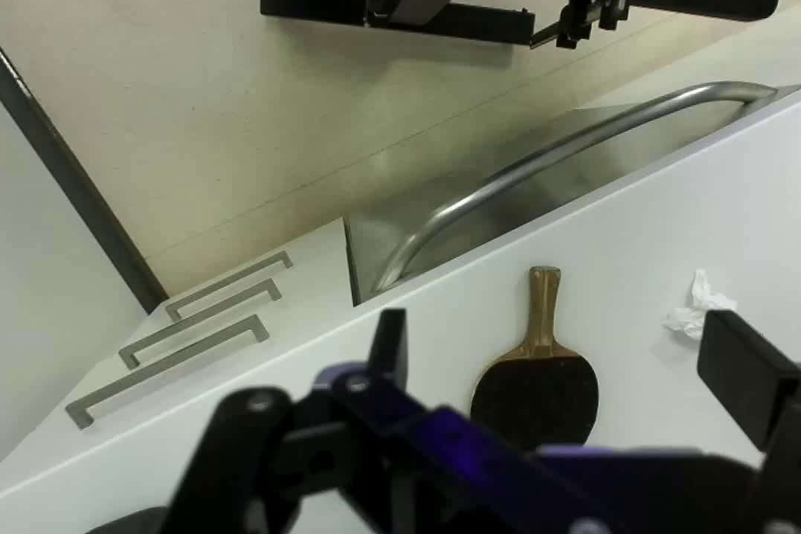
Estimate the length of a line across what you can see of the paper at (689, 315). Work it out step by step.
True size ≈ 5.6 cm
Edges: (675, 331), (713, 292)
Apparent size = sqrt((713 - 675)^2 + (331 - 292)^2) = 54 px
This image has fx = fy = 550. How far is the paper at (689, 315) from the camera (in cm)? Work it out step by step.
Depth = focal length * true size / apparent size = 550 * 5.6 / 54 = 57.0 cm
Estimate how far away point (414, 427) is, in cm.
9.3
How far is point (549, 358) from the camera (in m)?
0.58
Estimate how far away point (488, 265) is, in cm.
52.4
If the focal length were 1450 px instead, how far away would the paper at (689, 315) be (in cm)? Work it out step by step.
Depth = focal length * true size / apparent size = 1450 * 5.6 / 54 = 150.4 cm
